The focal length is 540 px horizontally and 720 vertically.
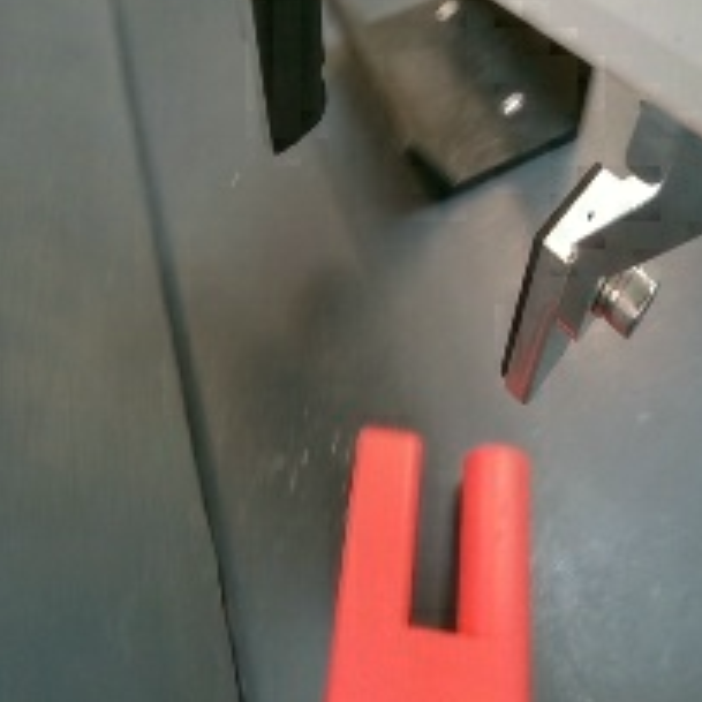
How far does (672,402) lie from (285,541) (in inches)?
6.41

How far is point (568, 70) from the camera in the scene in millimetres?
272

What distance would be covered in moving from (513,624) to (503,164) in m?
0.176

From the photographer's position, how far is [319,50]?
169 millimetres

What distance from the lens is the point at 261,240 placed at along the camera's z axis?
0.903 feet

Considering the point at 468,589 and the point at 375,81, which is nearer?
the point at 468,589

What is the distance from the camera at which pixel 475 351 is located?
0.775ft

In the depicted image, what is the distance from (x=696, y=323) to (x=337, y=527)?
17.1 cm

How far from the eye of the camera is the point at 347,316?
0.251 m

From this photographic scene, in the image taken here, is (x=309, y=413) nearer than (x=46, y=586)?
No

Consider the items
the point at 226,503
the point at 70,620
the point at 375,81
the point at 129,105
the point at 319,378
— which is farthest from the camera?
the point at 129,105

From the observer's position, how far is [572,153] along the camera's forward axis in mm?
281

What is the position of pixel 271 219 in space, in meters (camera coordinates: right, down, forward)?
(-0.041, -0.051, 0.280)

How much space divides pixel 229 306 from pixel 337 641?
0.134 m

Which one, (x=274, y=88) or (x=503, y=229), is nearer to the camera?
(x=274, y=88)

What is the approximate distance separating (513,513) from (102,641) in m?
0.131

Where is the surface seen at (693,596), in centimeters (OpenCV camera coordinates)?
(12.1, 6.5, 18.6)

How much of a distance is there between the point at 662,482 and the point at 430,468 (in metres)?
0.090

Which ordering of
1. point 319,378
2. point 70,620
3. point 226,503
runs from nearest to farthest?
point 70,620 → point 226,503 → point 319,378

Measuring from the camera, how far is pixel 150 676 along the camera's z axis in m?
0.165

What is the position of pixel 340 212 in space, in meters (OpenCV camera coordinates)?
(-0.005, -0.054, 0.278)

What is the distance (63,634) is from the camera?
0.156m

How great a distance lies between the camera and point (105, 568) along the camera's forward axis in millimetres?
173
